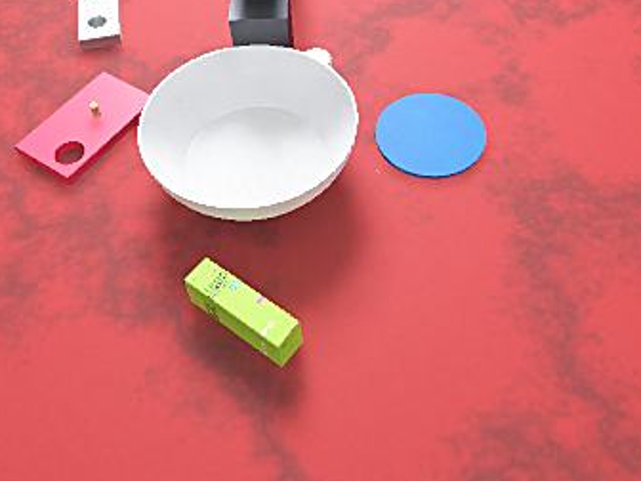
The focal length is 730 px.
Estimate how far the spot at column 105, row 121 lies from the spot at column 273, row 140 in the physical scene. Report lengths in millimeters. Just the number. 153
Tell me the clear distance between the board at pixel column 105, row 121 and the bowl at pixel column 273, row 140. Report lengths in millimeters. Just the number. 44
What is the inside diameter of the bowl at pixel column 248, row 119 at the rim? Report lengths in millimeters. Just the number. 172
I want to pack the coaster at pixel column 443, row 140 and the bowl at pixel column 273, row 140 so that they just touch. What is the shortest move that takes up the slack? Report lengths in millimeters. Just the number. 36
